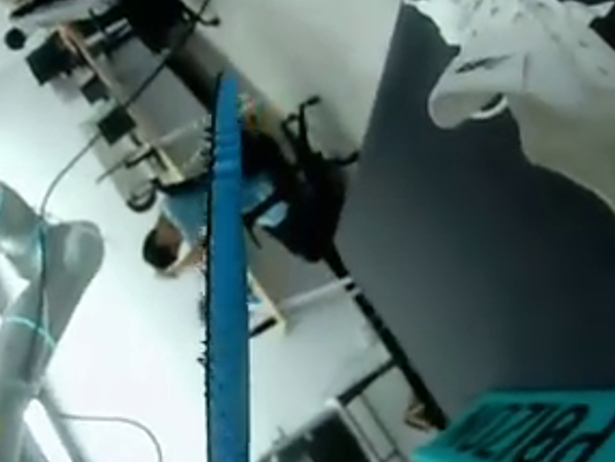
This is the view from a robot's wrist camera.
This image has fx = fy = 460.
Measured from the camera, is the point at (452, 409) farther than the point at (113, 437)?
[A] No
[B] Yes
[A]
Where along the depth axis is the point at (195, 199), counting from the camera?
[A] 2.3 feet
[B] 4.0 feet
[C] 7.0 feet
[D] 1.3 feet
[C]
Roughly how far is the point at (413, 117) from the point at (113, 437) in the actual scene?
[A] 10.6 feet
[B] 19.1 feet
[A]
